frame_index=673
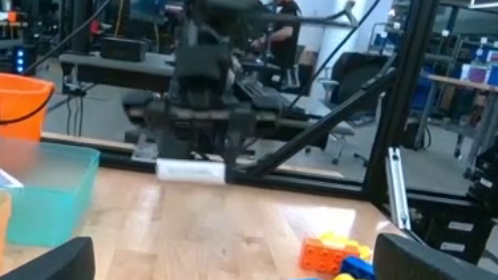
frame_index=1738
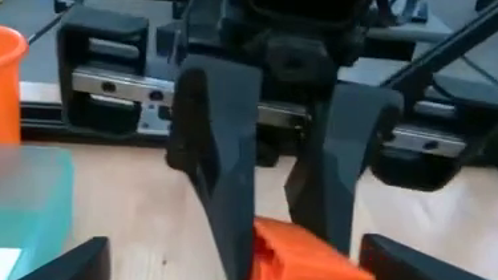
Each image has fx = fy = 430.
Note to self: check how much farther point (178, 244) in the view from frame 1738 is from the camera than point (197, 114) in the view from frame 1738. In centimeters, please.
20.4 centimeters
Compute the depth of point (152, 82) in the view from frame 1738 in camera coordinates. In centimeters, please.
17.8 centimeters
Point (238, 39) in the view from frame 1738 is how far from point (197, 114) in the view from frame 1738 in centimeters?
3.9 centimeters
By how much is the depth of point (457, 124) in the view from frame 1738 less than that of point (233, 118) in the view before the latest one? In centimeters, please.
27.4 centimeters
